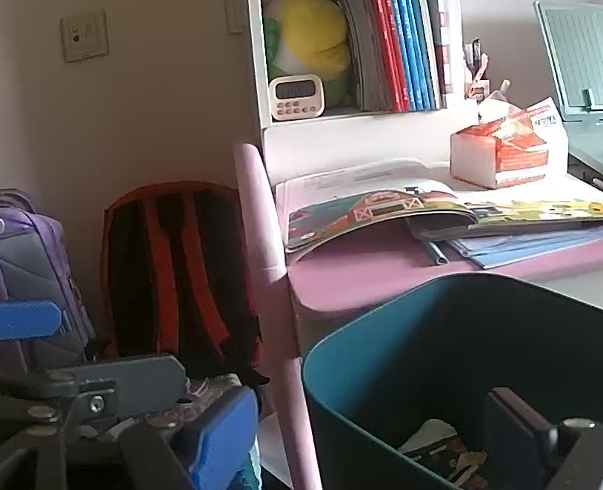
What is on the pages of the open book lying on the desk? Colourful printed illustrations
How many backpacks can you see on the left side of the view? Two backpacks
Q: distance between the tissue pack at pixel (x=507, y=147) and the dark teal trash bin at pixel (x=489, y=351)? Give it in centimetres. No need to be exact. about 26 cm
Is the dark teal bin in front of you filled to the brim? No, the dark teal bin is not filled to the brim.
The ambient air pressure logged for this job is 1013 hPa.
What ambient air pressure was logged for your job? The logged ambient air pressure is 1013 hPa.
